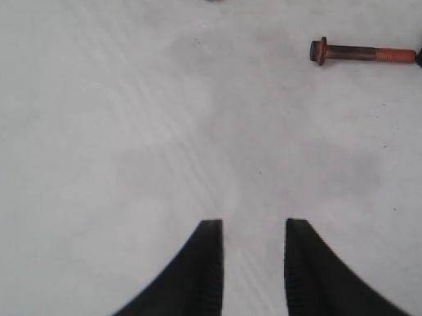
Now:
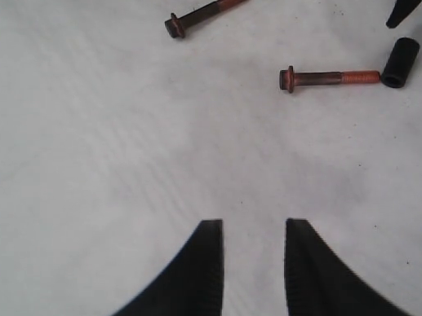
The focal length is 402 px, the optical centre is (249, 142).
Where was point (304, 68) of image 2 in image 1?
[338, 41]
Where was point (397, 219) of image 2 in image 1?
[417, 204]
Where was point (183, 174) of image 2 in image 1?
[203, 139]
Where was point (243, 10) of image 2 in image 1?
out of view
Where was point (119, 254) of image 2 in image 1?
[133, 212]
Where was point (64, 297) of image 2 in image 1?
[76, 248]
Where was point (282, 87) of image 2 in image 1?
[312, 59]
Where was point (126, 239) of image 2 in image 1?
[141, 198]
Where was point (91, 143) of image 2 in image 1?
[113, 99]
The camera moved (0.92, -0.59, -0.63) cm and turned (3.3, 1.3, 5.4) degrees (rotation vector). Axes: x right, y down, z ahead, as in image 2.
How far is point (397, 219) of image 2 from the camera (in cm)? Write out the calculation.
Same point in image 1: (417, 204)
Lens distortion: small
With the camera's turn undone = (417, 204) rotated by (-3.3, -1.3, -5.4) degrees = (414, 211)
Disparity in x = 414 - 397 = 17 px
Pixels from centre = 414 - 249 = 165 px
Depth = (focal length × move right - pixels from centre × move ahead) / disparity = (402 × 0.92 - 165 × (-0.63)) / 17 = (369.84 - (-103.95)) / 17 = 473.79 / 17 = 27.9 cm
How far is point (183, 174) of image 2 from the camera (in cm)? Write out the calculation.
Same point in image 1: (203, 139)
Lens distortion: small
With the camera's turn undone = (203, 139) rotated by (-3.3, -1.3, -5.4) degrees = (195, 167)
Disparity in x = 195 - 183 = 12 px
Pixels from centre = 195 - 249 = -54 px
Depth = (focal length × move right - pixels from centre × move ahead) / disparity = (402 × 0.92 - (-54) × (-0.63)) / 12 = (369.84 - 34.02) / 12 = 335.82 / 12 = 28.0 cm
